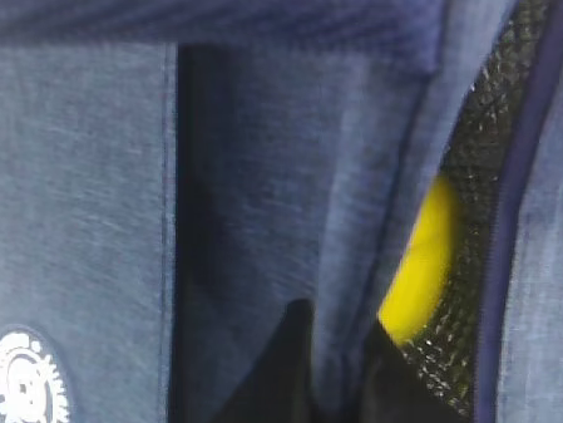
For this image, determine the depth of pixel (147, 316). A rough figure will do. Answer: Estimated at 14 centimeters.
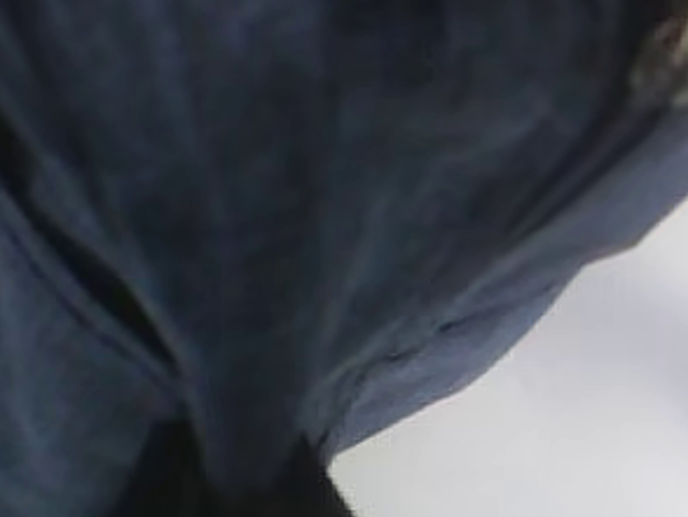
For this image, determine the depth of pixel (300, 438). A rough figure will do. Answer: Estimated at 11 centimeters.
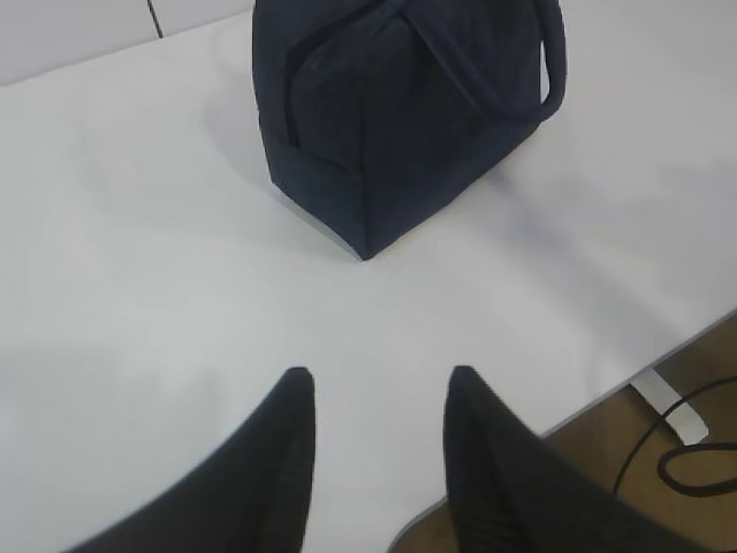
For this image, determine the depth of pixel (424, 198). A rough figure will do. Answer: Estimated at 42 centimeters.
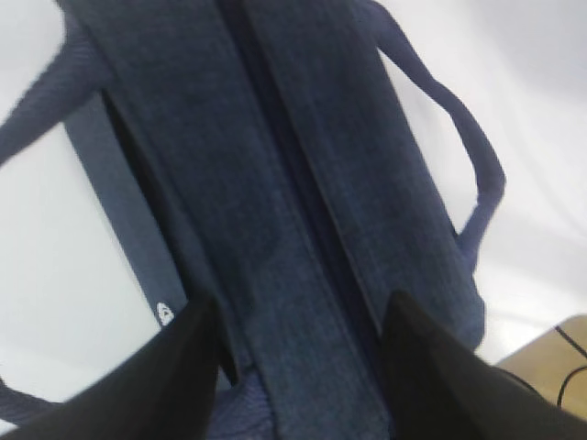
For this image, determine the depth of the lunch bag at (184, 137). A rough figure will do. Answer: Estimated at 13 centimeters.
